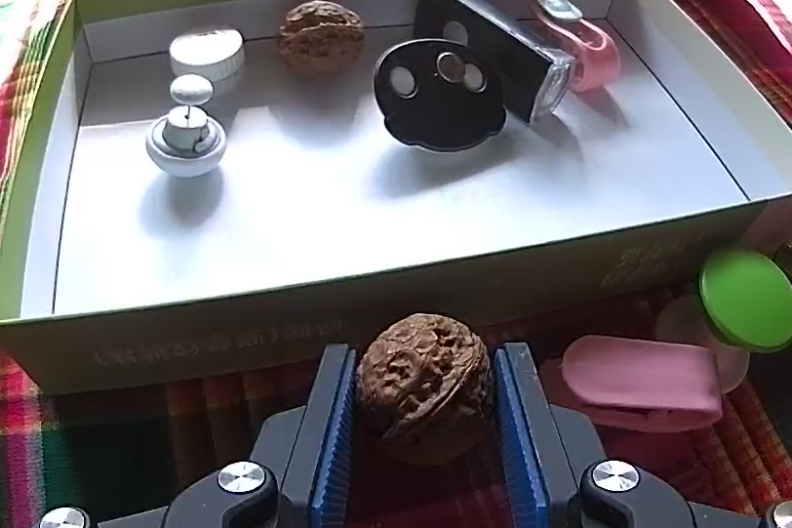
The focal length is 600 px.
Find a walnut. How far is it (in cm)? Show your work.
Location: (321, 39)
Edges: (278, 37), (364, 37)
Size in the image = 364 - 278 = 86 px
Actual size ≈ 3.1 cm
Distance from the camera = focal length × actual size / size in the image = 600 × 3.1 / 86 = 21.6 cm
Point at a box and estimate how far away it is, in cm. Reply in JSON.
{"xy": [709, 122], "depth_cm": 22.3}
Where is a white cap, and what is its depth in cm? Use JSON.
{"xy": [207, 54], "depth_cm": 19.6}
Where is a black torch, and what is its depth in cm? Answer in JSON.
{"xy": [495, 54], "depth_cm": 21.3}
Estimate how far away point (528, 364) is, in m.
0.110
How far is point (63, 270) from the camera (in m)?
0.153
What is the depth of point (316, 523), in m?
0.073
